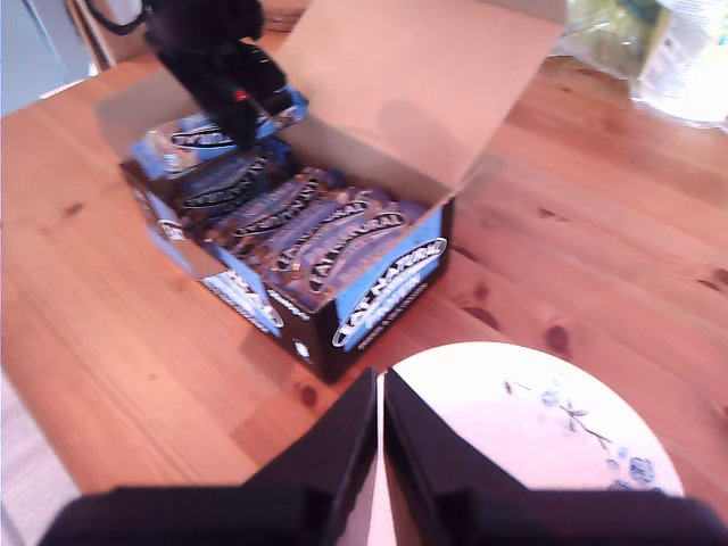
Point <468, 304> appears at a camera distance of 16.1 inches.
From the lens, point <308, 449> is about 3.5 inches away.
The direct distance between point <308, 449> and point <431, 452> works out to 0.8 inches.
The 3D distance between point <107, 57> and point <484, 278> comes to 24.6 inches.
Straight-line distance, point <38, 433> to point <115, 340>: 3.2 inches.
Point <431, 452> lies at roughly 3.5 inches from the camera.
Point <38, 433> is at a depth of 14.0 inches.
